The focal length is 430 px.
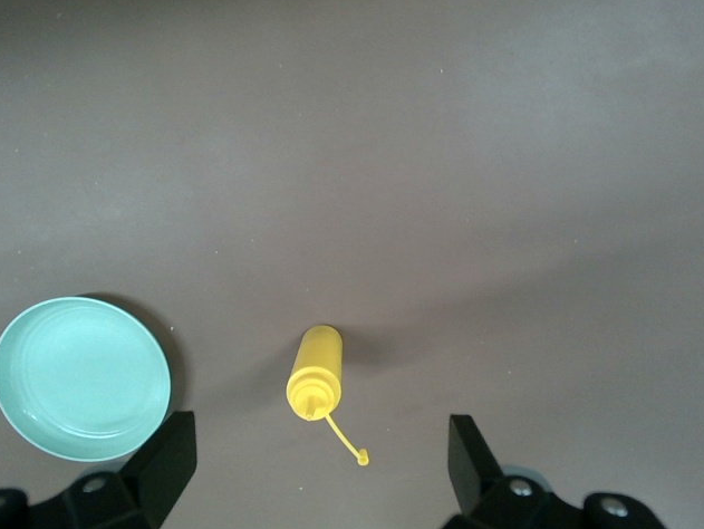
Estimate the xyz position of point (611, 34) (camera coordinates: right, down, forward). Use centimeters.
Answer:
(27.9, -24.8, 45.9)

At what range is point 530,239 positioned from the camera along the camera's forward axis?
19.42 inches

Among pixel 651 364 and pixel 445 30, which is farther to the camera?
pixel 651 364

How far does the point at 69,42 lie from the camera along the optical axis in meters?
0.454

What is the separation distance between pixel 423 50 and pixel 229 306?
1.167 ft

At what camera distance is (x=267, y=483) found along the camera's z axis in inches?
21.23

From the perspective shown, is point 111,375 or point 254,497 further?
point 254,497

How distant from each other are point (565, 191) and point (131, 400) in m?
0.561

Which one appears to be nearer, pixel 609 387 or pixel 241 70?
pixel 241 70

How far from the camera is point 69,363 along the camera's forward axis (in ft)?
1.650

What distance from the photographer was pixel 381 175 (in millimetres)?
480

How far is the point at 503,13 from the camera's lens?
0.455m

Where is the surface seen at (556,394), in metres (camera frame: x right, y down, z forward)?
(0.251, 0.160, 0.524)

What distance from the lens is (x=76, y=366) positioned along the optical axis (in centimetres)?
50.4

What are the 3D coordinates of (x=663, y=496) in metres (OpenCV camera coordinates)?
(0.402, 0.299, 0.549)

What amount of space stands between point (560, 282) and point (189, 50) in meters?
0.488

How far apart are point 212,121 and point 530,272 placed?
0.396 metres

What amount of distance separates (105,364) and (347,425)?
0.972 feet

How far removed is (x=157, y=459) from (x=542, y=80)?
503 millimetres

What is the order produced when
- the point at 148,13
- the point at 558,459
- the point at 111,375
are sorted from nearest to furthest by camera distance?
the point at 148,13 → the point at 111,375 → the point at 558,459

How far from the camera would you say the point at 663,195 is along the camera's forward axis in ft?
1.600

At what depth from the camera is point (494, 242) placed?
1.618 feet

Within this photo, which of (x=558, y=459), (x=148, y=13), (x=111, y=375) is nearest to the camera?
(x=148, y=13)
